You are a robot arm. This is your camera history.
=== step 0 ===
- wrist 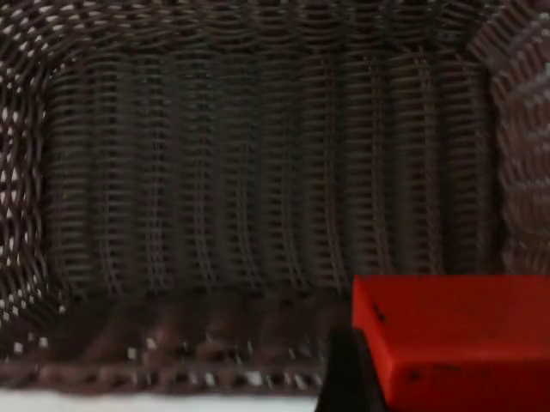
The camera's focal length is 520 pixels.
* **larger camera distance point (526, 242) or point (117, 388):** point (526, 242)
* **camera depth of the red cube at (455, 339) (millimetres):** 87
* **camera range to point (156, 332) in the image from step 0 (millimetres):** 226
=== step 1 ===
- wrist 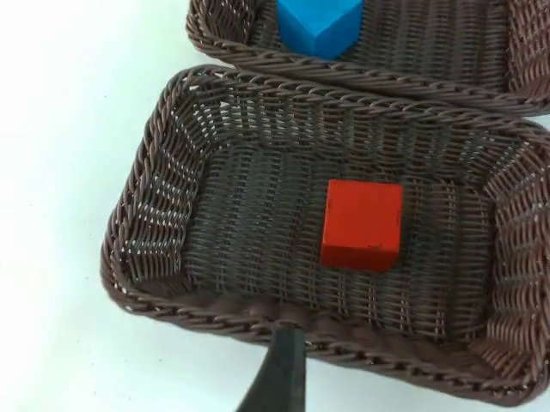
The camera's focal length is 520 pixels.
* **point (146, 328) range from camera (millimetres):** 388
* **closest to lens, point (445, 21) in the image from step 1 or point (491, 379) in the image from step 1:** point (491, 379) in the image from step 1
